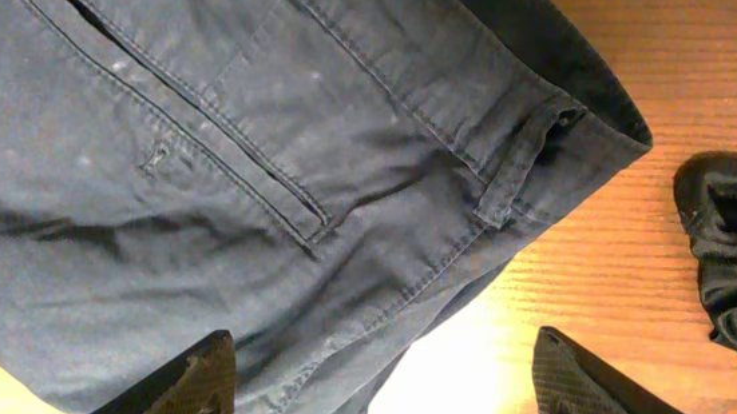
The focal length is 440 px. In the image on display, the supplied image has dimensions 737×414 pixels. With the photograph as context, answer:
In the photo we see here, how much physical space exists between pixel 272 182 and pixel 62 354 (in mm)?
151

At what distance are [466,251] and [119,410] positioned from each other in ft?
0.424

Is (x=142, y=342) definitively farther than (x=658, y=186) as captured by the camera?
Yes

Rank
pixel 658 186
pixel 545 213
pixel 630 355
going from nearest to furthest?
pixel 545 213, pixel 658 186, pixel 630 355

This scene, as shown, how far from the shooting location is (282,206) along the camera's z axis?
19.2cm

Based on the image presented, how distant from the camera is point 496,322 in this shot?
8.12 inches

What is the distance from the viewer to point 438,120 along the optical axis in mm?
166

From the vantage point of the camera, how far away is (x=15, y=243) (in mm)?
215

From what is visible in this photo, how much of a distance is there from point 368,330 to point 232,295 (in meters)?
0.066

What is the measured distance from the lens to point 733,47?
0.543ft

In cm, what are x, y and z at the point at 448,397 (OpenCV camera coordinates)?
(4.1, 9.7, 22.0)

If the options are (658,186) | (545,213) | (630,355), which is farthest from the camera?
(630,355)

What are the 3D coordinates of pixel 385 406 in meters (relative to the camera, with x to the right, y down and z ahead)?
(0.009, 0.104, 0.225)

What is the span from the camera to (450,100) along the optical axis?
0.537 feet

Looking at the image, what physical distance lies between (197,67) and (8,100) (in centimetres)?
9.2

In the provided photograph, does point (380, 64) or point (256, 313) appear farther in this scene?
point (256, 313)

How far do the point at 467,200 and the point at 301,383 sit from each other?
10.9 cm

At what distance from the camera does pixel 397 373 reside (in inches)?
8.64

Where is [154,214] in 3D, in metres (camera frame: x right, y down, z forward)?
(-0.099, 0.003, 0.203)

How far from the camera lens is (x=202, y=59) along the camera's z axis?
17.8 centimetres

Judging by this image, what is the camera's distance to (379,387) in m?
0.221

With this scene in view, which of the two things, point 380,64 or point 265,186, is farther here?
point 265,186

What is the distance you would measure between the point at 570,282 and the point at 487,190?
73 millimetres
